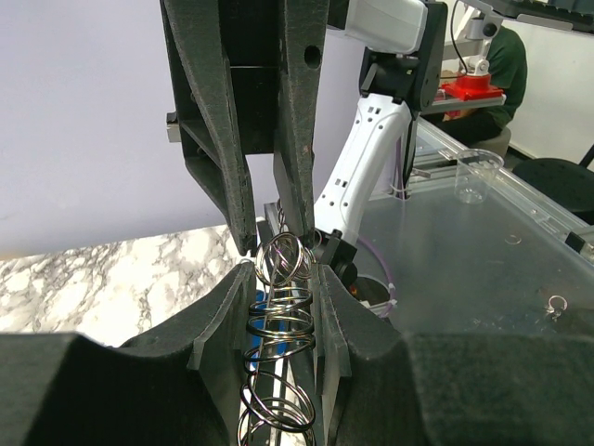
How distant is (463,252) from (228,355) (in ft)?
2.123

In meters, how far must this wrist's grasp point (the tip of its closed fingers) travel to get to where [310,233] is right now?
0.020

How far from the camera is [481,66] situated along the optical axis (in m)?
1.216

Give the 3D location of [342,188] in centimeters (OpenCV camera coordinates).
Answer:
(5.3, -5.0, 46.5)

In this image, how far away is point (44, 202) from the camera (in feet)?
2.212

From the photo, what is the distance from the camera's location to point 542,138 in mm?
2415

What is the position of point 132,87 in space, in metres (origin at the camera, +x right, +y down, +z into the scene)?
(-0.278, -0.231, 0.598)

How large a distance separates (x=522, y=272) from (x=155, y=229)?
0.696 metres

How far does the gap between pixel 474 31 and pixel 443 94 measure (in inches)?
23.27

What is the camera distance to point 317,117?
0.705 meters

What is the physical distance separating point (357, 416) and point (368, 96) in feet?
1.553

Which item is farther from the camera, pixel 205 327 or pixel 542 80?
pixel 542 80

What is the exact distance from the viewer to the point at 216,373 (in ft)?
0.245

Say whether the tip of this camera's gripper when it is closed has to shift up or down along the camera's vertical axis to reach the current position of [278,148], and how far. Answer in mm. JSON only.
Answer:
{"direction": "up", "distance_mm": 57}

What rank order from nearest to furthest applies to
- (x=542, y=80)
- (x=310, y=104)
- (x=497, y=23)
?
(x=310, y=104) < (x=497, y=23) < (x=542, y=80)

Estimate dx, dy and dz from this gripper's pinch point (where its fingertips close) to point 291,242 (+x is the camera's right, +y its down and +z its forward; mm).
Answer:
(3, -12, 6)

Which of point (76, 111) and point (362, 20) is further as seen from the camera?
point (76, 111)

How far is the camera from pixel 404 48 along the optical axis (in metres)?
0.411

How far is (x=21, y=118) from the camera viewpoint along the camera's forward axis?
0.588 m

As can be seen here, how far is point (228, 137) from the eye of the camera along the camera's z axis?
0.478 ft

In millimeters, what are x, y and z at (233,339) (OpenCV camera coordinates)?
(-17, 29, 92)

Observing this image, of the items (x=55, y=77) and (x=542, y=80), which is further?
(x=542, y=80)

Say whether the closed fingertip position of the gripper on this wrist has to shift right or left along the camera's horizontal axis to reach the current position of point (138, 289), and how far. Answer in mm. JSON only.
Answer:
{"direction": "left", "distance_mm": 265}

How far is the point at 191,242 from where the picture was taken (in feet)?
2.326

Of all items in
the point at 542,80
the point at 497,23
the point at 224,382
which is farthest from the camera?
the point at 542,80

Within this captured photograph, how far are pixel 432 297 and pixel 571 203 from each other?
79.7 centimetres

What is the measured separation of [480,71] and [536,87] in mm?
1562
